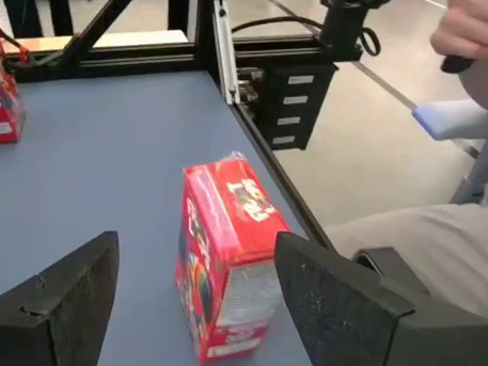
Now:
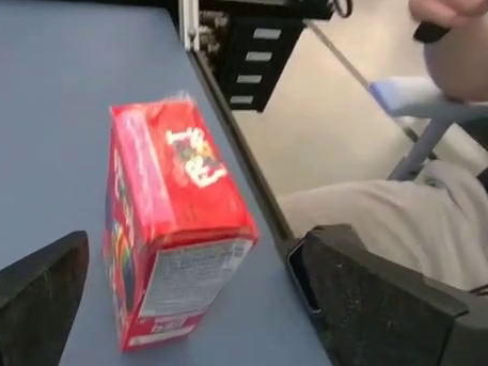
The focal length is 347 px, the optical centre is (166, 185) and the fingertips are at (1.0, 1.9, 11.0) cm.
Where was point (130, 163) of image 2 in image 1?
[204, 207]
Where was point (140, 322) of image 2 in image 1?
[217, 332]
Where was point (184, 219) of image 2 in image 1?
[248, 245]
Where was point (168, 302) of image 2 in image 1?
[239, 312]
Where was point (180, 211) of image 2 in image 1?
[244, 239]
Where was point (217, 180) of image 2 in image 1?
[269, 216]
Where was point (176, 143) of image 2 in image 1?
[235, 191]
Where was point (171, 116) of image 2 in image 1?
[229, 172]
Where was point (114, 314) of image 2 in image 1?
[191, 330]
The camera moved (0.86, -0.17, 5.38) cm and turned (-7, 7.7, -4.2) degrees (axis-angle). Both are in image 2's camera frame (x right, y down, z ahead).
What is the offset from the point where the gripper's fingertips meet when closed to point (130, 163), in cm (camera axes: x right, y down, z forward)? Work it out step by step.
Match in image 1: (204, 207)
Lens distortion: small
Without the rotation = (204, 207) rotated by (7, -7.7, 4.2) degrees = (157, 166)
Shift in x = 157 - 130 = 27 px
Pixels from centre = 157 - 166 = -9 px
Depth = (focal length × move right - pixels from centre × move ahead) / shift = (347 × 0.86 - (-9) × 5.38) / 27 = (298.42 - (-48.42)) / 27 = 346.84 / 27 = 12.8 cm
Right of the camera = (x - centre x) × depth / focal length = (130 - 166) × 12.8 / 347 = -1.3 cm
Down from the camera = (y - centre y) × depth / focal length = (163 - 185) × 12.8 / 347 = -0.8 cm
From the fingertips = (right, down, depth) - fingertips = (-1.3, -0.8, 12.8) - (1.0, 1.9, 11.0) = (-2.3, -2.7, 1.8) cm
Between the fingers? no
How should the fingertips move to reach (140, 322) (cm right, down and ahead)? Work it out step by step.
Match in image 1: (217, 332)
Lens distortion: small
Without the rotation = (217, 332) rotated by (7, -7.7, 4.2) degrees = (160, 285)
Shift in y = 285 - 322 = -37 px
Pixels from centre = 285 - 185 = 100 px
Depth = (focal length × move down - pixels from centre × move ahead) / shift = (347 × (-0.17) - 100 × 5.38) / (-37) = (-58.99 - 538) / (-37) = -596.99 / (-37) = 16.1 cm
Right of the camera = (x - centre x) × depth / focal length = (140 - 166) × 16.1 / 347 = -1.2 cm
Down from the camera = (y - centre y) × depth / focal length = (322 - 185) × 16.1 / 347 = 6.4 cm
From the fingertips = (right, down, depth) - fingertips = (-1.2, 6.4, 16.1) - (1.0, 1.9, 11.0) = (-2.2, 4.5, 5.1) cm
Between the fingers? no
